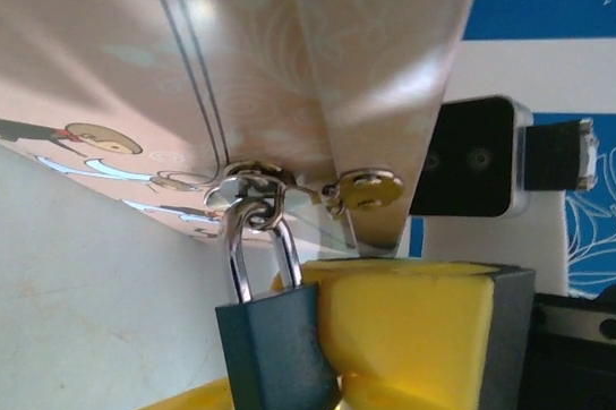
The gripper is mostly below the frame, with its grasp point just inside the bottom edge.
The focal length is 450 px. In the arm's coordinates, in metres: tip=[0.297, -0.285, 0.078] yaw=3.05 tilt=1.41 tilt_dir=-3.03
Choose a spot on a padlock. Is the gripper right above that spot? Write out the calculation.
Padlock: pixel (275, 359)
Going straight down, the gripper lands at: (32, 374)
Gap right in the image ~ -0.008 m (measured in the arm's xy plane; from this camera angle, the point appears right of the landing spot)
Gap up in the image ~ 0.014 m
Image right, in the arm's axes = (cos(yaw), sin(yaw)) = (cos(3.05), sin(3.05)) = (-0.996, 0.091)
Image up, in the arm's axes = (-sin(yaw), cos(yaw)) = (-0.091, -0.996)
Move = gap right * image right + gap up * image up = -0.008 * (-0.996, 0.091) + 0.014 * (-0.091, -0.996) = (0.007, -0.015) m
Target = tip + move = (0.297, -0.285) + (0.007, -0.015) = (0.304, -0.300) m
Distance to move = sqrt(0.007**2 + (-0.015)**2) = 0.017 m
Lined up (within 0.02 m)? 0.017 < 0.02, so yes
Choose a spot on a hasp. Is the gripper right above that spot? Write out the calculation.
Hasp: pixel (253, 184)
Going straight down, the gripper lands at: (32, 374)
Gap right in the image ~ 0.000 m
Gap up in the image ~ 0.045 m
Image right, in the arm's axes = (cos(yaw), sin(yaw)) = (cos(3.05), sin(3.05)) = (-0.996, 0.091)
Image up, in the arm's axes = (-sin(yaw), cos(yaw)) = (-0.091, -0.996)
Move = gap right * image right + gap up * image up = 0.000 * (-0.996, 0.091) + 0.045 * (-0.091, -0.996) = (-0.004, -0.045) m
Target = tip + move = (0.297, -0.285) + (-0.004, -0.045) = (0.293, -0.330) m
Distance to move = sqrt((-0.004)**2 + (-0.045)**2) = 0.045 m
Lined up (within 0.02 m)? 0.045 >= 0.02, so no
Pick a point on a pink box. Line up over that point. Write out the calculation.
Pink box: pixel (94, 65)
Going straight down, the gripper lands at: (32, 374)
Gap right in the image ~ -0.028 m (measured in the arm's xy plane; from this camera angle, the point appears right of the landing spot)
Gap up in the image ~ 0.064 m
Image right, in the arm's axes = (cos(yaw), sin(yaw)) = (cos(3.05), sin(3.05)) = (-0.996, 0.091)
Image up, in the arm's axes = (-sin(yaw), cos(yaw)) = (-0.091, -0.996)
Move = gap right * image right + gap up * image up = -0.028 * (-0.996, 0.091) + 0.064 * (-0.091, -0.996) = (0.022, -0.066) m
Target = tip + move = (0.297, -0.285) + (0.022, -0.066) = (0.319, -0.351) m
Distance to move = sqrt(0.022**2 + (-0.066)**2) = 0.070 m
Lined up before moving (within 0.02 m)? 0.070 >= 0.02, so no
